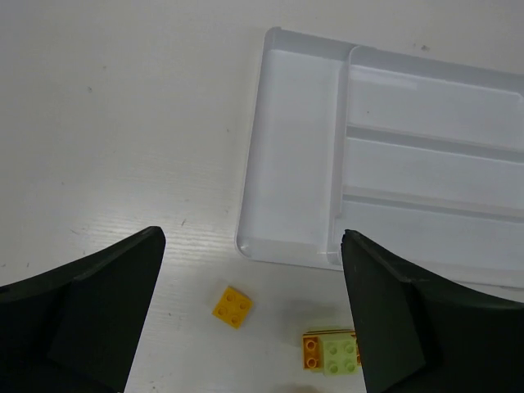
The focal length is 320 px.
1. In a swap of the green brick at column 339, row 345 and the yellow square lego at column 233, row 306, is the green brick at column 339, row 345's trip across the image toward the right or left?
left
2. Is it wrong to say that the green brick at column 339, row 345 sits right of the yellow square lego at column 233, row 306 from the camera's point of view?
no
